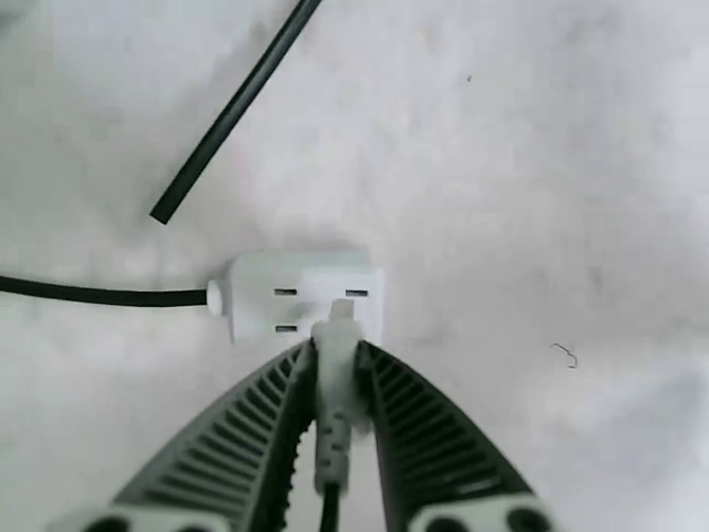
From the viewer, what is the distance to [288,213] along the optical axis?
0.17 meters

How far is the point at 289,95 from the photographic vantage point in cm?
16.6

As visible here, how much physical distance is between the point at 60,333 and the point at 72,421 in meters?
0.03

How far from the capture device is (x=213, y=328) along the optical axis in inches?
7.09

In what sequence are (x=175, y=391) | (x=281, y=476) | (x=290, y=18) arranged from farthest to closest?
(x=175, y=391)
(x=290, y=18)
(x=281, y=476)

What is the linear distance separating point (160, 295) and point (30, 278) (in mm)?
43

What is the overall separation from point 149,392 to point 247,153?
0.09 meters

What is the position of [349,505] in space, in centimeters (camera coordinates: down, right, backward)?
(9.6, -0.2, -20.1)

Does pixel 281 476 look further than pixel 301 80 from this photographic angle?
No

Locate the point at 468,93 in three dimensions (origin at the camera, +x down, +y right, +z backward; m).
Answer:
(-0.060, 0.039, -0.173)

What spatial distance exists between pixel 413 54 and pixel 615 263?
4.26 inches

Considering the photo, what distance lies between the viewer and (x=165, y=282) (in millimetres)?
175

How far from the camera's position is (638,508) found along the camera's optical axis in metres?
0.21

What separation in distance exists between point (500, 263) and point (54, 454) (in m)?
0.18

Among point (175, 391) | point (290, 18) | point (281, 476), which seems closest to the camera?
point (281, 476)

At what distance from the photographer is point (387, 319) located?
18.6 cm

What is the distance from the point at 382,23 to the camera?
16.6 cm

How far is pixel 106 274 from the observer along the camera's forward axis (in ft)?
0.56

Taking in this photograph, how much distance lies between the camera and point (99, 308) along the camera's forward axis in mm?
175

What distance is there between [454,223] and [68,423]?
159 mm

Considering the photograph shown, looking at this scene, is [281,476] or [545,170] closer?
[281,476]

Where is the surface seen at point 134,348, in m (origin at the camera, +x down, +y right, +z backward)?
(0.029, -0.079, -0.179)
